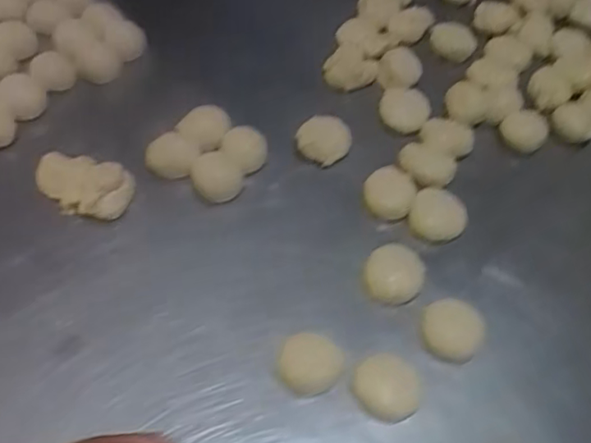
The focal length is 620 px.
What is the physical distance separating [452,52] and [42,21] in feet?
1.522

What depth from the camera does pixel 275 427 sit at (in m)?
0.450

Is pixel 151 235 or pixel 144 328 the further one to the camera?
pixel 151 235

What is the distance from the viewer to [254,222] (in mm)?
567

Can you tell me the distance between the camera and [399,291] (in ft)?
1.699

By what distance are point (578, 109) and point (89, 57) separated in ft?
1.730

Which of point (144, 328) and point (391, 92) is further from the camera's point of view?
point (391, 92)

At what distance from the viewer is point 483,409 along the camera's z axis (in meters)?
0.493

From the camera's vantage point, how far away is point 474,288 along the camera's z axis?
54.4 cm

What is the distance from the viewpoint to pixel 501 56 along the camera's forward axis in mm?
702

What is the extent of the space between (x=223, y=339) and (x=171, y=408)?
6.6 centimetres

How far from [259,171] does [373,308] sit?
0.594 ft

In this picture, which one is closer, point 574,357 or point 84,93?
point 574,357

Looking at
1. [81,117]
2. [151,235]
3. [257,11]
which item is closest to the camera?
[151,235]

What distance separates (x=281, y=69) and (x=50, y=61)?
474 mm

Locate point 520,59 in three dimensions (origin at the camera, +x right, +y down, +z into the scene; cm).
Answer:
(25.5, -18.4, 70.1)

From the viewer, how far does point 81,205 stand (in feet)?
1.782

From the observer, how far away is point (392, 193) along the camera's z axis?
0.574 metres

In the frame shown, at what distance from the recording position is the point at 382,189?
0.576 m

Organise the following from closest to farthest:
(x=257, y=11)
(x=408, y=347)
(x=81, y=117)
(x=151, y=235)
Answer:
1. (x=408, y=347)
2. (x=151, y=235)
3. (x=81, y=117)
4. (x=257, y=11)

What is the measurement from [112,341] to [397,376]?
224 mm

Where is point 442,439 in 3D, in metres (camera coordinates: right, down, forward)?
(0.110, 0.163, 0.464)

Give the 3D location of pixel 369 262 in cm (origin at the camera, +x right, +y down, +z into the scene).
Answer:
(6.4, 3.6, 53.2)
